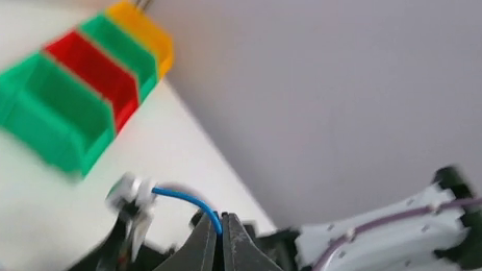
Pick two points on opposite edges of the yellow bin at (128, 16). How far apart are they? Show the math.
Actual size ≈ 17.7 cm
Opposite edges: (119, 3), (171, 65)
Size in the image = √((171 − 119)² + (65 − 3)²) = 81 px
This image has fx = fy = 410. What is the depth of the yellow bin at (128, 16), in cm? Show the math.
Depth = focal length × actual size ÷ size in the image = 410 × 17.7 ÷ 81 = 89.6 cm
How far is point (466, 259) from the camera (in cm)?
46.2
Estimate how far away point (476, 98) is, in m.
0.730
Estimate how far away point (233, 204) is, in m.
0.876
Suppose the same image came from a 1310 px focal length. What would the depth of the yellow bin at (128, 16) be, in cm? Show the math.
Depth = focal length × actual size ÷ size in the image = 1310 × 17.7 ÷ 81 = 286.3 cm
